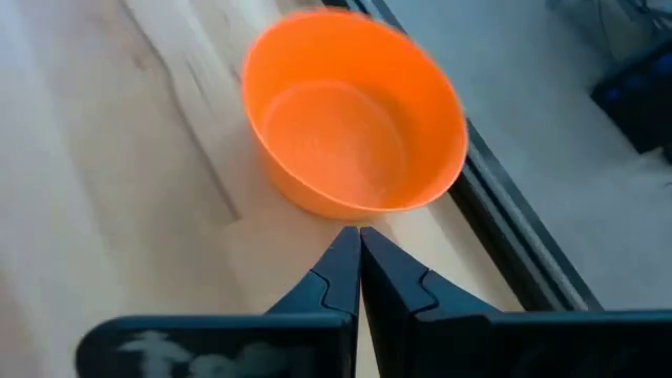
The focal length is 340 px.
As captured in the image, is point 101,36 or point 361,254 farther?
point 101,36

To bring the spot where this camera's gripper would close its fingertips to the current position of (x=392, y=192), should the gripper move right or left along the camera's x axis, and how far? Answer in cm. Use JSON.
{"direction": "right", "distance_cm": 2.3}

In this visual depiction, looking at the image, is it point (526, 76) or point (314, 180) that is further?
point (526, 76)

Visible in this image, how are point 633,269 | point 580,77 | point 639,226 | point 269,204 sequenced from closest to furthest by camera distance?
point 269,204 → point 633,269 → point 639,226 → point 580,77

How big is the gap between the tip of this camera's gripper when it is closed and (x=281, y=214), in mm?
82

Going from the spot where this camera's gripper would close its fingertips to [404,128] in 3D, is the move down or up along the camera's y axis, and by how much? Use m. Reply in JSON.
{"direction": "up", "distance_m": 0.055}

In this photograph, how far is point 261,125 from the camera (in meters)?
0.191

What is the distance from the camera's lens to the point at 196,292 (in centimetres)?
15.2

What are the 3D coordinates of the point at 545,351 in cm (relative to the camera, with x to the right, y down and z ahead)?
(2.2, 1.7, 3.5)

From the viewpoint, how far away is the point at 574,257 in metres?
1.478

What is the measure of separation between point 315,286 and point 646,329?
0.161 ft

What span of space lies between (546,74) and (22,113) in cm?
242.9

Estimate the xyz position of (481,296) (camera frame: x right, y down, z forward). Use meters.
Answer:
(0.087, 0.065, 0.201)

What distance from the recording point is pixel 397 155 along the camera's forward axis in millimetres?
212

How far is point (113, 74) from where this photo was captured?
0.183 metres

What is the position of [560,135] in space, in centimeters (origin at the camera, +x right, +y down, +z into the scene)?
(120.6, -27.1, 181.6)

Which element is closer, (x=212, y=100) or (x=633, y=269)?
(x=212, y=100)

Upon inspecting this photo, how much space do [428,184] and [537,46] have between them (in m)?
2.448

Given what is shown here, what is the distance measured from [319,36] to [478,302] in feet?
0.605

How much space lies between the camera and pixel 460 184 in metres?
0.218

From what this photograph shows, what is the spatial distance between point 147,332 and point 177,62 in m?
0.201

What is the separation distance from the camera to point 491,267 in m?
0.213

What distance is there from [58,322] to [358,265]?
0.425 ft

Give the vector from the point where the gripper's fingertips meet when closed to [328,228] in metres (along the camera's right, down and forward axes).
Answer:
(-0.014, 0.004, 0.077)

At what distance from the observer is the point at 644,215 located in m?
1.773

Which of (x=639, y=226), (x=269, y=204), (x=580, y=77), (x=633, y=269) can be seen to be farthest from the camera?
(x=580, y=77)

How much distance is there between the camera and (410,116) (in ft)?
0.693
